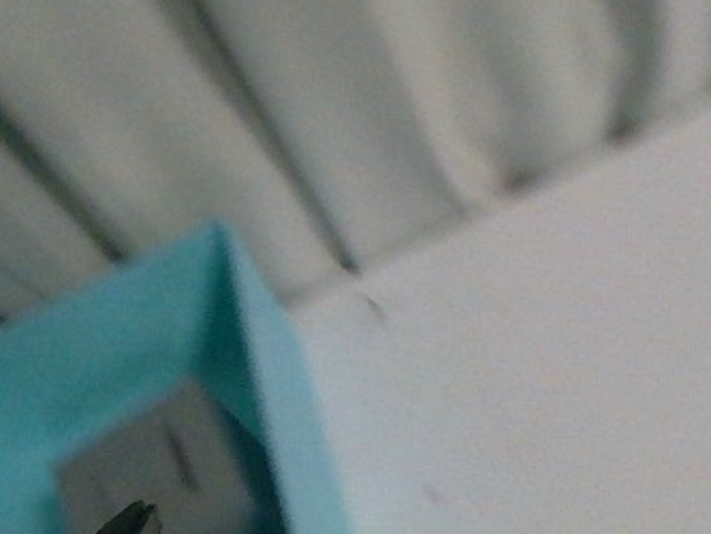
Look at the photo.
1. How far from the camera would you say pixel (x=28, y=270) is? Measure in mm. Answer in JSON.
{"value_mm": 491}
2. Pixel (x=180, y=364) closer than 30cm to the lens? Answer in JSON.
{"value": false}
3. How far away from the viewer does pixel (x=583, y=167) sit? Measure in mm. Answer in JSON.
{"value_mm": 543}
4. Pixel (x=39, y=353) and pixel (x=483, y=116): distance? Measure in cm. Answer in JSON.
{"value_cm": 30.3}
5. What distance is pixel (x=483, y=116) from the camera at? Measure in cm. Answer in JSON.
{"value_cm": 51.0}
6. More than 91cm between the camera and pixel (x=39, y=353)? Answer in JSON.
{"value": false}
